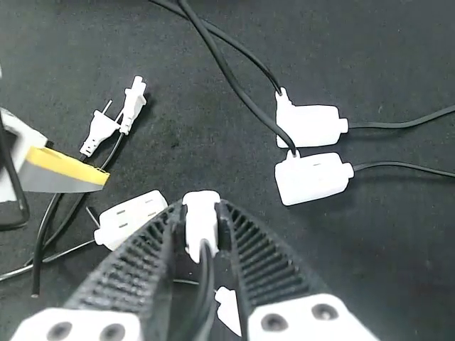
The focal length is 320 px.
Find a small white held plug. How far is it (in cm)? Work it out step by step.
Pixel: (200, 231)
Edges: (184, 227), (217, 226)
Span in the image = √((217 − 184)² + (227 − 226)²) = 33 px
Physical span ≈ 1.2 cm
Depth = focal length × physical span / span in the image = 320 × 1.2 / 33 = 11.6 cm
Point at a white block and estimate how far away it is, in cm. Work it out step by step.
Pixel: (309, 126)
Edges: (277, 113), (339, 135)
Span in the image = √((339 − 277)² + (135 − 113)²) = 66 px
Physical span ≈ 5.1 cm
Depth = focal length × physical span / span in the image = 320 × 5.1 / 66 = 24.7 cm
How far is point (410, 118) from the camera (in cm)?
26.8
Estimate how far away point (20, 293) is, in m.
0.236
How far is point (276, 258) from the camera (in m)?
0.096
